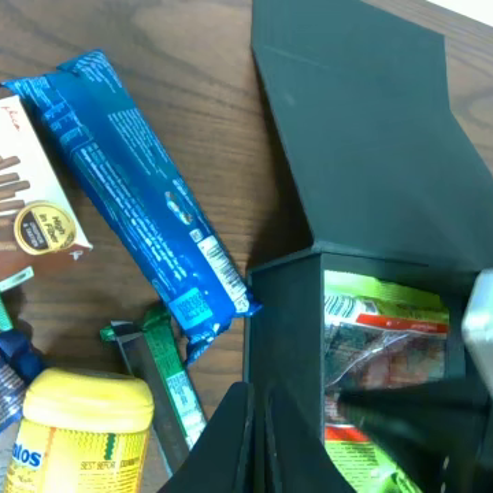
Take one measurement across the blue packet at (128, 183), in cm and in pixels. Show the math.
Actual size ≈ 16.3 cm
Edge pixels: (55, 73), (226, 329)
Size in the image = sqrt((226 - 55)^2 + (329 - 73)^2) = 308 px
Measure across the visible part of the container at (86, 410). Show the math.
Actual size ≈ 5.3 cm
Edge pixels: (20, 429), (146, 442)
Size in the image = sqrt((146 - 20)^2 + (442 - 429)^2) = 127 px
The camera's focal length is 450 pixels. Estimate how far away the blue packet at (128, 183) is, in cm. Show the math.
Distance from the camera = focal length * actual size / size in the image = 450 * 16.3 / 308 = 23.8 cm
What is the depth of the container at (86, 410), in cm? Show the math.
Distance from the camera = focal length * actual size / size in the image = 450 * 5.3 / 127 = 18.8 cm
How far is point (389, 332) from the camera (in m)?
0.296
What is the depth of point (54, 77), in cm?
23.2
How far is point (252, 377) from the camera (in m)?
0.273
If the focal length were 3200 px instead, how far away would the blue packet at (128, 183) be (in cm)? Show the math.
Distance from the camera = focal length * actual size / size in the image = 3200 * 16.3 / 308 = 169.4 cm
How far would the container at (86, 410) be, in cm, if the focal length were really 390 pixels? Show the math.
Distance from the camera = focal length * actual size / size in the image = 390 * 5.3 / 127 = 16.3 cm
